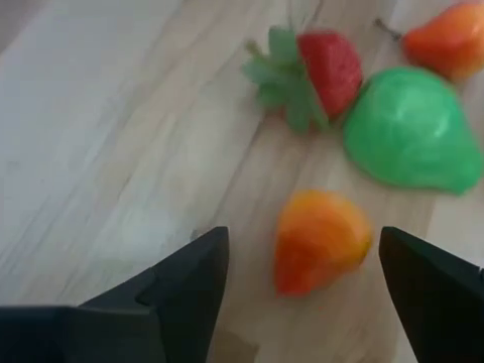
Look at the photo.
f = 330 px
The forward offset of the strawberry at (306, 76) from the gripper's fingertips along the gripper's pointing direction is 1.7 centimeters.
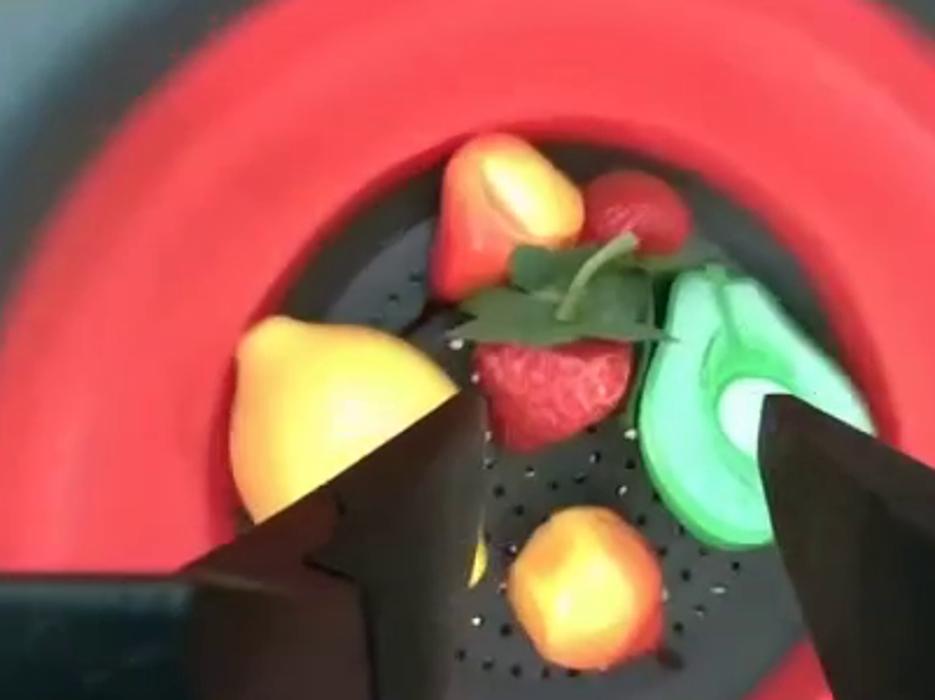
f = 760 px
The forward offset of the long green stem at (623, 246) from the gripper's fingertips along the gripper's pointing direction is 4.6 centimeters.
